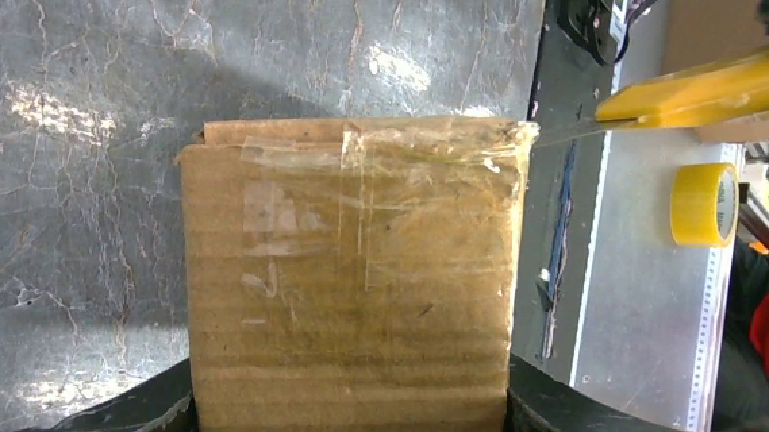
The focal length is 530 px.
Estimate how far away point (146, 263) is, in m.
0.207
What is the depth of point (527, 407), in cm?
8.1
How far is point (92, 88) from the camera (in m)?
0.190
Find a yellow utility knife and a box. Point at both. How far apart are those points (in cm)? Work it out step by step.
Yellow utility knife: pixel (726, 89), depth ≈ 7.7 cm
Box: pixel (350, 246), depth ≈ 8.0 cm
Gap in the image plane ≈ 6.0 cm
Depth gap = 8.0 - 7.7 = 0.3 cm
Distance = √(gap in the image plane² + depth gap²) = √(6.0² + 0.3²) = 6.0 cm
